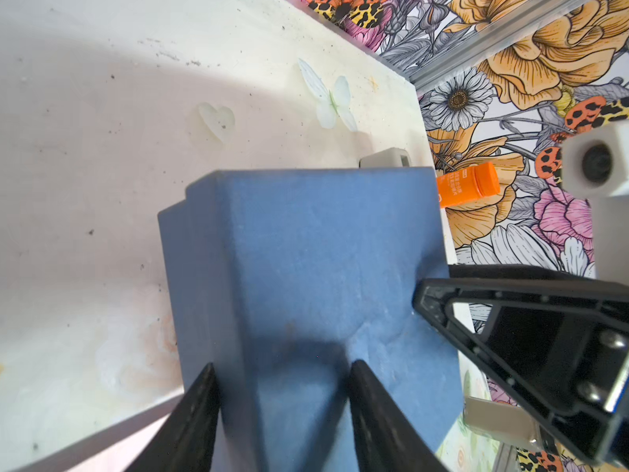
**Is the camera closer to the pale butterfly at (331, 100) than to the faded heart at (216, 122)? True or false?**
false

**Pick the nearer of pixel (87, 284) and pixel (225, 406).**
pixel (225, 406)

**Which one is less deep in the scene, pixel (124, 257) or pixel (310, 410)?**
pixel (310, 410)

**I'm trying to tell which is farther from the camera, pixel (372, 362) or pixel (415, 229).**
pixel (415, 229)

**Camera-to-pixel (298, 366) range? (in cm) Roughly is fine.**
around 8 cm

**For the log: distance between the pale butterfly at (331, 100) and the faded heart at (216, 122)? (in cm) Roughly is fine.**
around 19 cm

